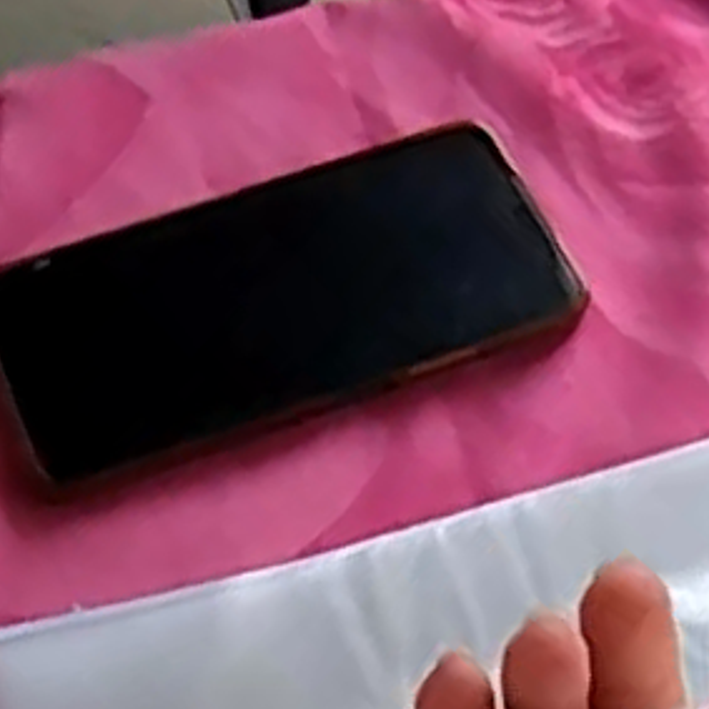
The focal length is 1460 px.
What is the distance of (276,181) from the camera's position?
0.433 m

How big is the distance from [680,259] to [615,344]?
0.127 feet

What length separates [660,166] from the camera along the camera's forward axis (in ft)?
1.458

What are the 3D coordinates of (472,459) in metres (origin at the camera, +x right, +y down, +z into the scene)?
(0.032, 0.028, 0.393)

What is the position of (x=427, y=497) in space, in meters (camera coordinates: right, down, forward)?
(0.019, 0.038, 0.388)

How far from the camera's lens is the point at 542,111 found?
454mm

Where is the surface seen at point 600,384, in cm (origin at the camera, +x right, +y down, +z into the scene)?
(6.7, 0.8, 40.2)

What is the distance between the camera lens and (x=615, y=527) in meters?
0.373

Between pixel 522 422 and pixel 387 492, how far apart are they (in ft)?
0.139

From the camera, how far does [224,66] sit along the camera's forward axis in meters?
0.458

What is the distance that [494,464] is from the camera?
393 mm

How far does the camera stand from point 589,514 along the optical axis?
0.375 metres

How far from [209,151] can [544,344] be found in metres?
0.118

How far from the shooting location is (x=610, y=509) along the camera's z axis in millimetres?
376

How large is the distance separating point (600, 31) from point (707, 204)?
75 mm

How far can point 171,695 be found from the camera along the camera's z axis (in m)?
0.346
